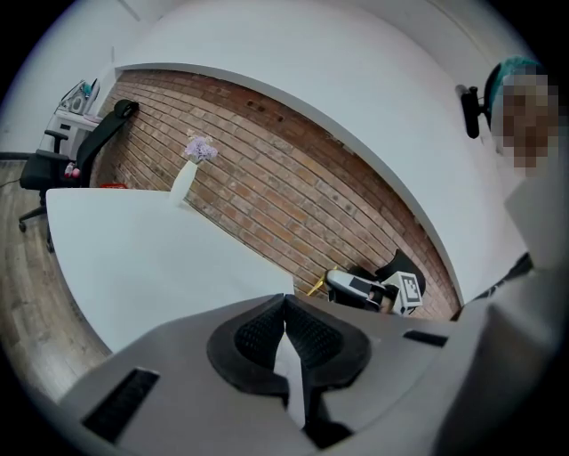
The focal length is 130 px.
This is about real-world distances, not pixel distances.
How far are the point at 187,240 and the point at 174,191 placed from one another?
11.14 inches

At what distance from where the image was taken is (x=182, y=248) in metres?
0.37

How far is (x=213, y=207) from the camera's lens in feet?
2.15

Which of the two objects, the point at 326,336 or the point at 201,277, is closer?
the point at 326,336

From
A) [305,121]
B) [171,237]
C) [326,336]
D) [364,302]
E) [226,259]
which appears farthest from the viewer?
[305,121]

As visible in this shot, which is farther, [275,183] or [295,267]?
[295,267]

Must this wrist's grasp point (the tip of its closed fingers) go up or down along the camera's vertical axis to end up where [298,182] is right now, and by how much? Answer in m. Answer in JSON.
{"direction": "up", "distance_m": 0.276}

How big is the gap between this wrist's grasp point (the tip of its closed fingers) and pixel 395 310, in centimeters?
19.9

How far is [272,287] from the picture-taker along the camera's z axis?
0.50 m

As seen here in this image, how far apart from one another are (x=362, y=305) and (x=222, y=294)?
33.5 cm

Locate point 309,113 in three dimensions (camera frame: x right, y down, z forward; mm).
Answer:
(112, -520, 500)

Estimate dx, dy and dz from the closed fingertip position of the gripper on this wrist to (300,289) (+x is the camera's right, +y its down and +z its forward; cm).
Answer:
(7.8, 30.8, 62.4)

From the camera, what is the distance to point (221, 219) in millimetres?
664

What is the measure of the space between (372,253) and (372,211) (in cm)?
24.5

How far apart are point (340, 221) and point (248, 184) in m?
0.51

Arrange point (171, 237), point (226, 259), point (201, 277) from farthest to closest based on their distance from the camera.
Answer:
point (226, 259) → point (171, 237) → point (201, 277)

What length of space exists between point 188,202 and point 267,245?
0.50 meters

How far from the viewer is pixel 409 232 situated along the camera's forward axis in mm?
680

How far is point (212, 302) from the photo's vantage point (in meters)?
0.28

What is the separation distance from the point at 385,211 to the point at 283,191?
0.59 m

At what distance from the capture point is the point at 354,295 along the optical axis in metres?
0.20

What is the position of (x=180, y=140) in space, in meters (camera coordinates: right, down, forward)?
(-0.621, -0.520, 0.596)

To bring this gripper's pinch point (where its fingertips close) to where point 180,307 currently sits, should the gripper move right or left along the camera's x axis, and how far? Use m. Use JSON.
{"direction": "left", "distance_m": 0.225}

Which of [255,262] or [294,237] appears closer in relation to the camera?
[255,262]

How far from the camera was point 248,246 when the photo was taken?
2.248 feet

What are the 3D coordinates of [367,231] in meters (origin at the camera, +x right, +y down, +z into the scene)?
(0.458, 0.020, 0.678)

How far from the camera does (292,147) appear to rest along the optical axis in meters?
0.61
